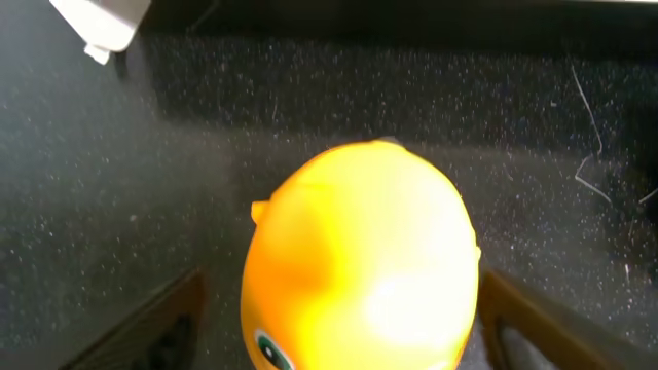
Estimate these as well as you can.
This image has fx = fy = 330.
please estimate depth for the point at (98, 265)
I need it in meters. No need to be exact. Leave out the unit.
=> 0.21
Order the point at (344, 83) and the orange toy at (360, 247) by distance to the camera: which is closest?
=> orange toy at (360, 247)
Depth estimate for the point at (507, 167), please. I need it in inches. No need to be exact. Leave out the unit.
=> 9
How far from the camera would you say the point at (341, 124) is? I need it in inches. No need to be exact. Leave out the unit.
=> 10
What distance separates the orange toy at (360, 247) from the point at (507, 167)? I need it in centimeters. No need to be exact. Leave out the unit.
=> 19
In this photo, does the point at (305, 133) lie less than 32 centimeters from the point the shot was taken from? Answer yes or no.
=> Yes.
